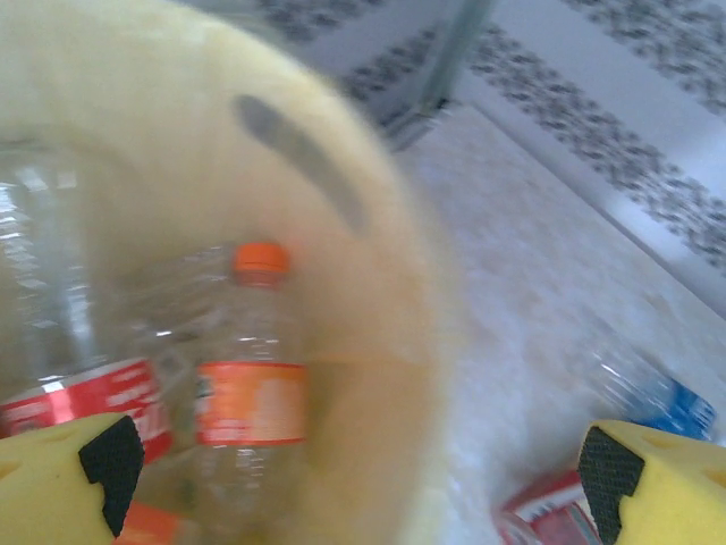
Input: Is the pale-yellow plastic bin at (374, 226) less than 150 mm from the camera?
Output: No
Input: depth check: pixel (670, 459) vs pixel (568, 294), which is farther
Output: pixel (568, 294)
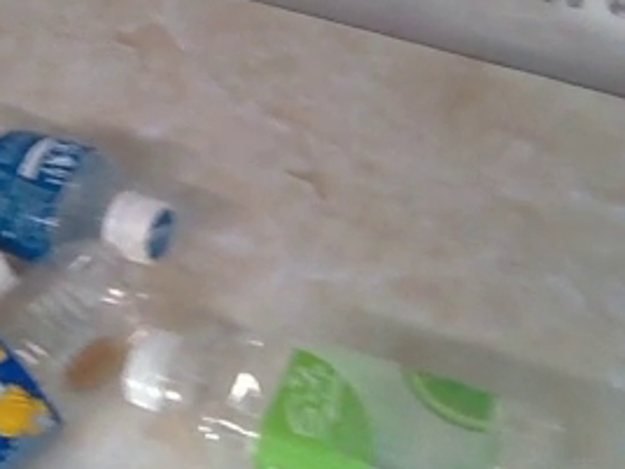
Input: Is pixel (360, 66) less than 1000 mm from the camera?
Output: Yes
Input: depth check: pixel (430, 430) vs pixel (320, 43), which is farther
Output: pixel (320, 43)
